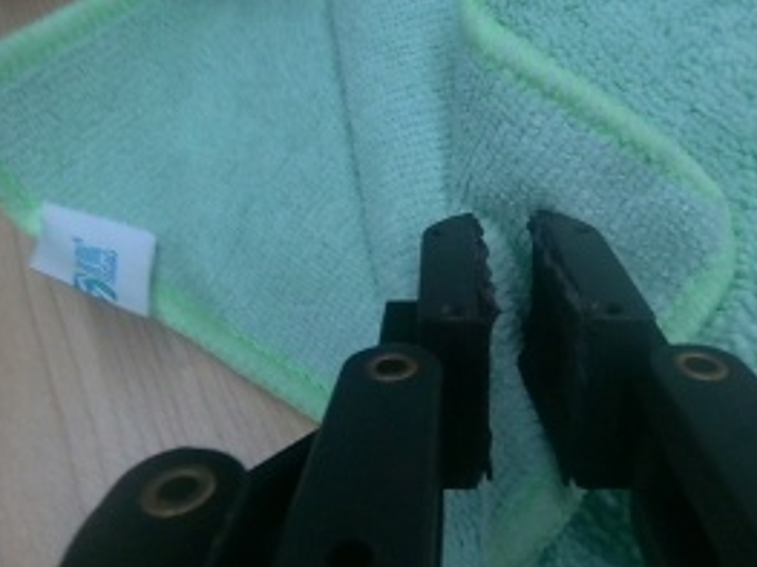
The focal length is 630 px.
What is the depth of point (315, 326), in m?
0.11
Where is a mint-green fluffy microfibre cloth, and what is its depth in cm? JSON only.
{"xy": [364, 67], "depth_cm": 13.0}
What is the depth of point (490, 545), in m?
0.08
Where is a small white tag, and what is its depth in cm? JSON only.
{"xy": [93, 251], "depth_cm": 11.7}
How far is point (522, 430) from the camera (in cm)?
8.9
